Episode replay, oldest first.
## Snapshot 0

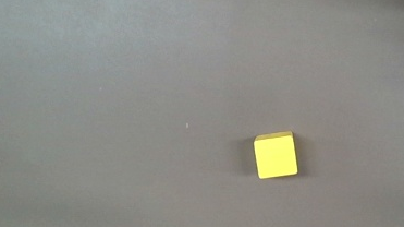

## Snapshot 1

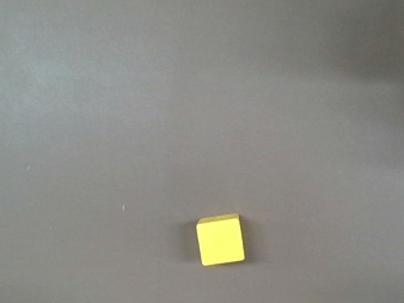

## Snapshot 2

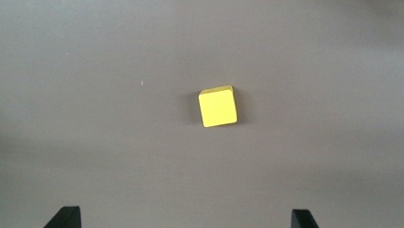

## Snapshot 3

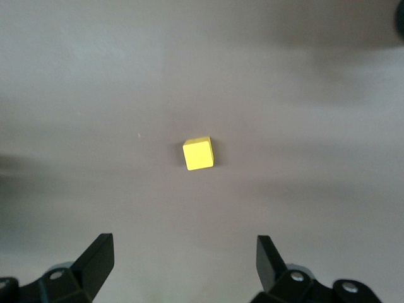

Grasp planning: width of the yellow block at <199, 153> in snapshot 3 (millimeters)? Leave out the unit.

53

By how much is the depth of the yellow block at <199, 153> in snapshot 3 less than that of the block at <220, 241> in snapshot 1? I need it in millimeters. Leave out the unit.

78

